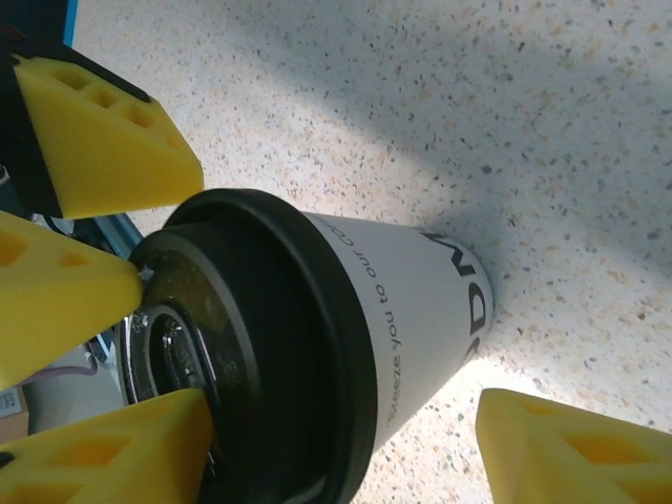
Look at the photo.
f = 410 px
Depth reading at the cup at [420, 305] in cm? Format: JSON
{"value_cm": 11.2}
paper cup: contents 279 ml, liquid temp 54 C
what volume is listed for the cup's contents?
279 ml
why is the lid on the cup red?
The lid is black, not red.
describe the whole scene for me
A white paper cup with a black lid and dark printed lettering sits on a pale speckled surface, seen from above at an angle. Yellow gripper fingers reach in from the left and bottom edges of the frame. Part of the surface is in shadow, and there is some clutter past its edge on the left.
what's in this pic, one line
A lidded takeaway cup on a speckled surface, with yellow gripper fingers around it.
